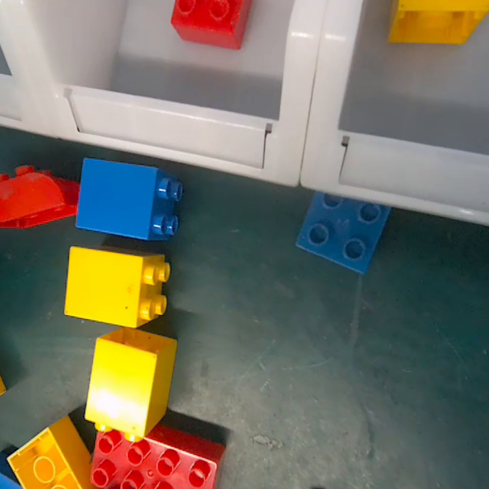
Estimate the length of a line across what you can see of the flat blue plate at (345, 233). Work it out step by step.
Actual size: about 3.2 cm
Edge pixels: (306, 213), (379, 242)
Size in the image = sqrt((379 - 306)^2 + (242 - 213)^2) = 79 px
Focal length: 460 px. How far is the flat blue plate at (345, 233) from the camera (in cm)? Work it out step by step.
Depth = focal length * actual size / size in the image = 460 * 3.2 / 79 = 18.6 cm
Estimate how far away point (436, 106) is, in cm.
20.6
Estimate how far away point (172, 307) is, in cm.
24.5
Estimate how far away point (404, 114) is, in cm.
21.0
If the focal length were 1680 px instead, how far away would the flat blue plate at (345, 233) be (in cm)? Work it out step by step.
Depth = focal length * actual size / size in the image = 1680 * 3.2 / 79 = 68.1 cm
